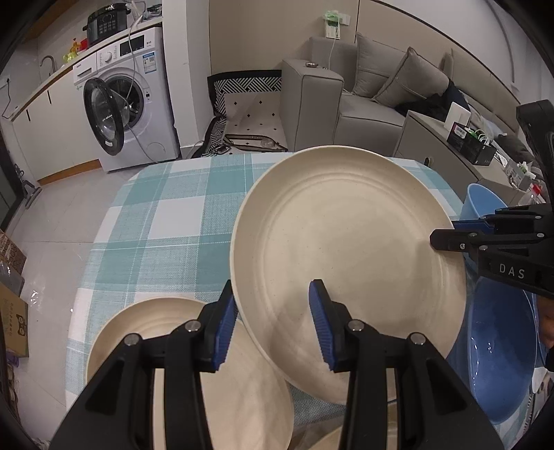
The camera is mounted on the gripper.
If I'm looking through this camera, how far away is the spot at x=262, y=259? Roughly 14.1 cm from the viewpoint.
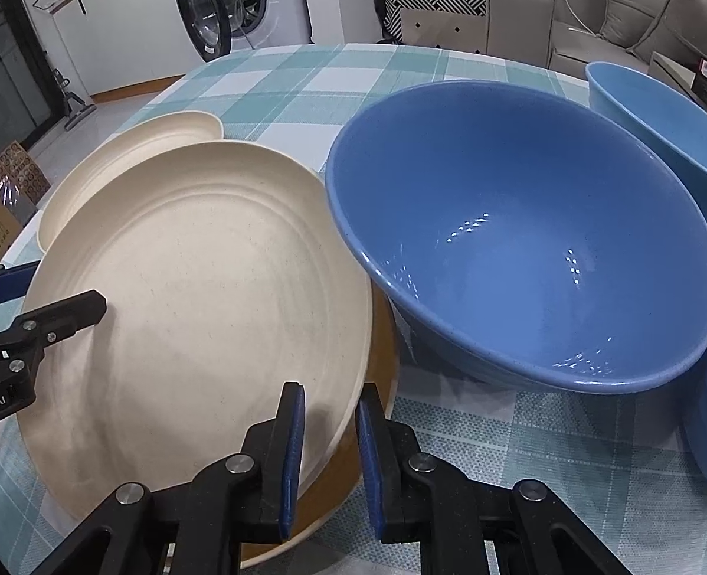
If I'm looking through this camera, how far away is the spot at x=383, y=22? Roughly 141.9 cm from the viewpoint.
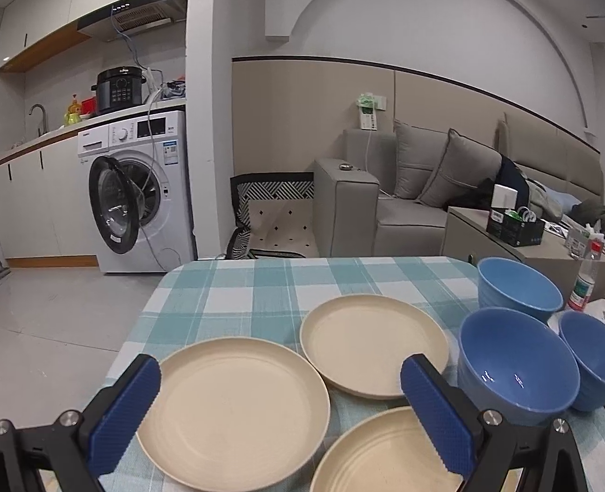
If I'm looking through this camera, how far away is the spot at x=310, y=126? Roughly 171.9 cm from the viewpoint.
